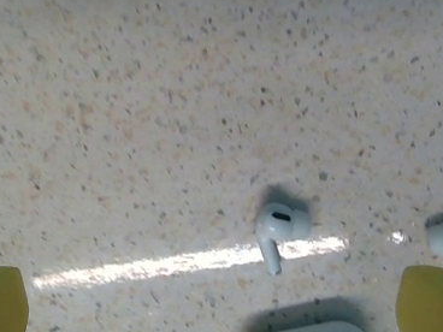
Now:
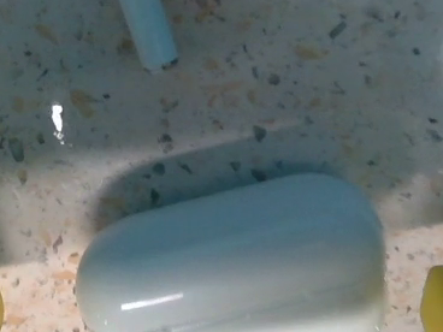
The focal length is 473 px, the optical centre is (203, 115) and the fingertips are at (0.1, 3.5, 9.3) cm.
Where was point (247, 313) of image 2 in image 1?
out of view
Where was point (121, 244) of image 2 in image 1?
out of view
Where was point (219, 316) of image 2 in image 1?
out of view
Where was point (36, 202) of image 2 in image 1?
[217, 326]
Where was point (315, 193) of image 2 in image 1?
[340, 329]
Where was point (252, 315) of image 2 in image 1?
out of view
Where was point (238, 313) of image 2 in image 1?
out of view
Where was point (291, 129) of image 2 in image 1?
[331, 299]
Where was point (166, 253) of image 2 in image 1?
out of view
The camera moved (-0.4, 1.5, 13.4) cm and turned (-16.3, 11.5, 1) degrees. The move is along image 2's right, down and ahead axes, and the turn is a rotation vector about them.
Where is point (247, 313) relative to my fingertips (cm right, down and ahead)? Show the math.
In image 1: out of view, so can't triangulate
Depth by eye: about 8.7 cm
Right of the camera = (x - centre x) * depth / focal length = (247 - 203) * 8.7 / 473 = 0.8 cm
Down from the camera = (y - centre y) * depth / focal length = (313 - 115) * 8.7 / 473 = 3.6 cm
From the fingertips = (right, down, depth) - fingertips = (0.8, 3.6, 8.7) - (0.1, 3.5, 9.3) = (0.7, 0.1, -0.6) cm
Between the fingers? yes
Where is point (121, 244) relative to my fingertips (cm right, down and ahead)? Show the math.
In image 1: out of view, so can't triangulate
Depth by eye: about 8.7 cm
Right of the camera = (x - centre x) * depth / focal length = (121 - 203) * 8.7 / 473 = -1.5 cm
Down from the camera = (y - centre y) * depth / focal length = (244 - 115) * 8.7 / 473 = 2.4 cm
From the fingertips = (right, down, depth) - fingertips = (-1.5, 2.4, 8.7) - (0.1, 3.5, 9.3) = (-1.6, -1.1, -0.6) cm
Between the fingers? maybe
